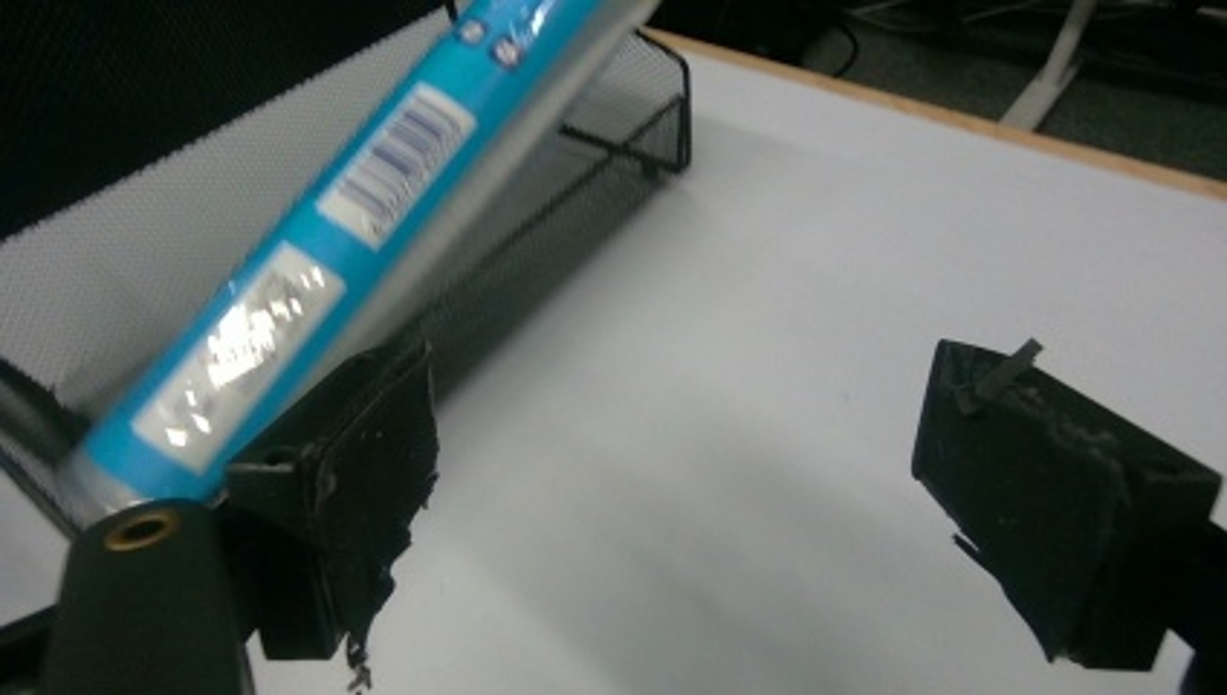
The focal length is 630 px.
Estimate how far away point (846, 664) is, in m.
0.20
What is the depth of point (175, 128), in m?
0.41
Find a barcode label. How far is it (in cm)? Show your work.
Position in the image: (380, 183)
Edge pixels: (345, 228), (449, 100)
Size in the image = √((449 − 345)² + (228 − 100)²) = 165 px
True size ≈ 6.0 cm
Distance from the camera = focal length × true size ÷ size in the image = 630 × 6.0 ÷ 165 = 22.9 cm
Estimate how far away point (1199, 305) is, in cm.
27.7
